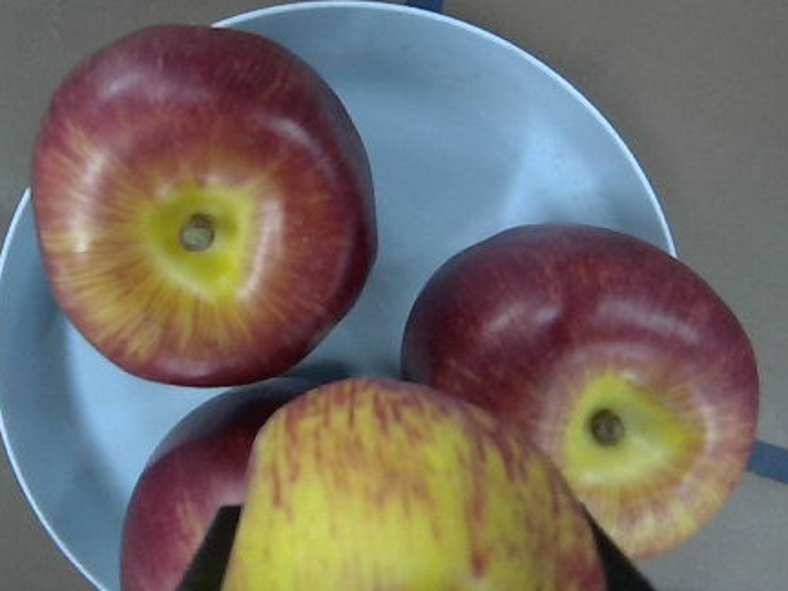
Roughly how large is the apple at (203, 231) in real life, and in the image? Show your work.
True size: about 7.4 cm
Opposite edges: (203, 28), (203, 385)
Size in pixels = 385 - 28 = 357 px
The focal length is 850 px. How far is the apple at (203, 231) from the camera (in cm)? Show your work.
Depth = focal length * true size / size in pixels = 850 * 7.4 / 357 = 17.6 cm
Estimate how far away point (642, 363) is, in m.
0.175
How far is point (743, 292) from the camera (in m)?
0.246
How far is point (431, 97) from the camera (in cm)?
22.7
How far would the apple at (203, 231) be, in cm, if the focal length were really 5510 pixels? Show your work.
Depth = focal length * true size / size in pixels = 5510 * 7.4 / 357 = 114.2 cm
